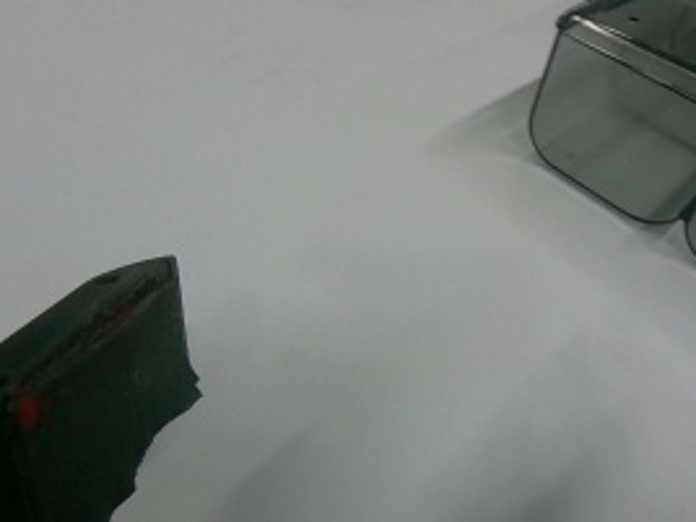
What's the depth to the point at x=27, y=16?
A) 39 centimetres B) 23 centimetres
B
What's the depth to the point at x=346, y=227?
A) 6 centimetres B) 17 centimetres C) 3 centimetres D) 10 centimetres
B
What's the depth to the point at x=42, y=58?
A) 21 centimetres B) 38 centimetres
A
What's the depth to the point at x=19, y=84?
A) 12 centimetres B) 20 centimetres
B
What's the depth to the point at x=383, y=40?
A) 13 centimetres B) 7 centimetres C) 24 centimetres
C
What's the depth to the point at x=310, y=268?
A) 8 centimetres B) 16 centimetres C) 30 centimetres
B
